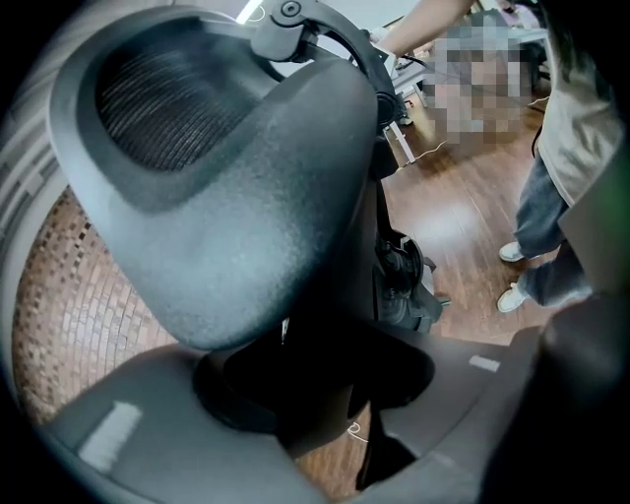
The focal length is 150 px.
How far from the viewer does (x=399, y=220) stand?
1149 millimetres

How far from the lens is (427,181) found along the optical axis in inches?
41.14

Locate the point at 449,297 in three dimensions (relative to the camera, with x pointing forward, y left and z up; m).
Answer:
(0.673, -0.790, -0.288)

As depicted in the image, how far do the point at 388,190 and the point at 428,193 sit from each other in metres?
0.429

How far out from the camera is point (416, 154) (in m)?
1.229

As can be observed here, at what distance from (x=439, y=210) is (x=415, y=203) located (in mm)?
220

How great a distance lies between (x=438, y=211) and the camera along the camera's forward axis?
898 millimetres

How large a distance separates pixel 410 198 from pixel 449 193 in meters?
0.326

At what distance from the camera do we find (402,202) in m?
1.190

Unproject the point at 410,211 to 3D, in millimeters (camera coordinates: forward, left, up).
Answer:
(1089, -798, 316)

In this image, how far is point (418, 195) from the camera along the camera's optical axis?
107.6 cm

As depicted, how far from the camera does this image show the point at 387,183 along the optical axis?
1.417 meters

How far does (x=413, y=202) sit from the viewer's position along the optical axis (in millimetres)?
1093

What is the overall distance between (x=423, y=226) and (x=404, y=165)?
81.2 cm

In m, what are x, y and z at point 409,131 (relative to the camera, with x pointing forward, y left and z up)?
(1.438, -1.227, 1.540)

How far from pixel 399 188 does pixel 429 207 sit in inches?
15.92

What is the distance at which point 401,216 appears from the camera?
1149mm
